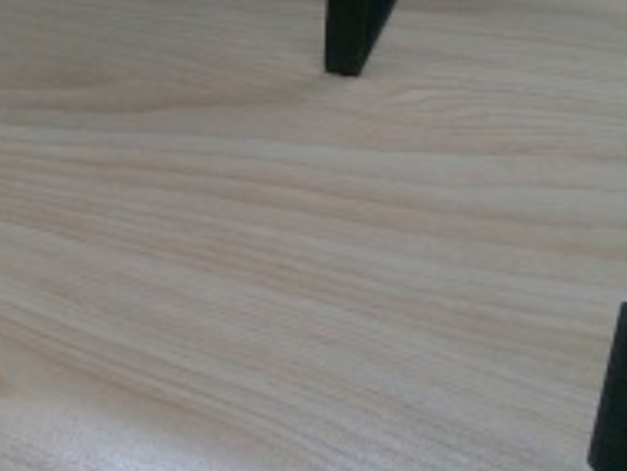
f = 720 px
Report the depth value at the surface at [565, 442]. Roughly 16.9 centimeters
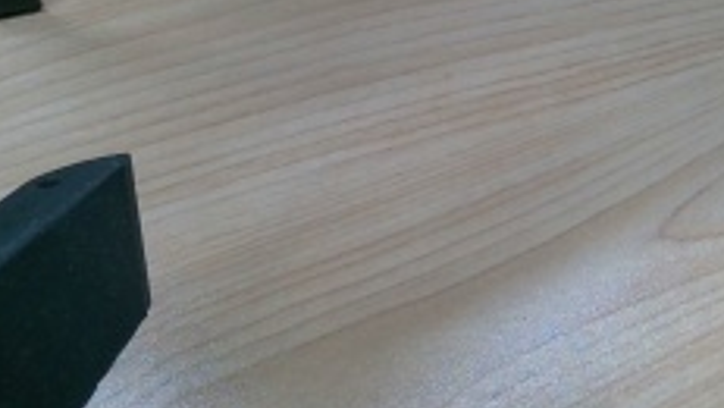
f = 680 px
Report the depth value at the surface at [524, 224]. Roughly 18.1 centimeters
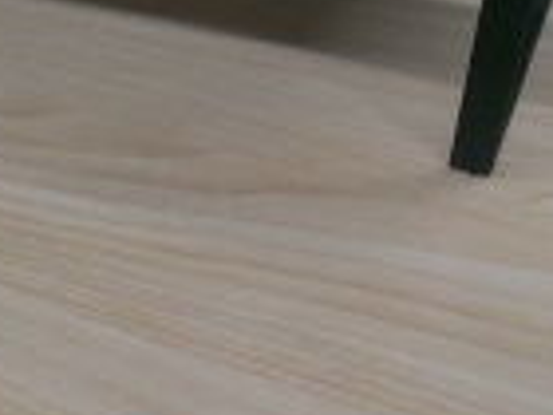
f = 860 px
Report the depth value at the surface at [136, 116]. Roughly 30.7 centimeters
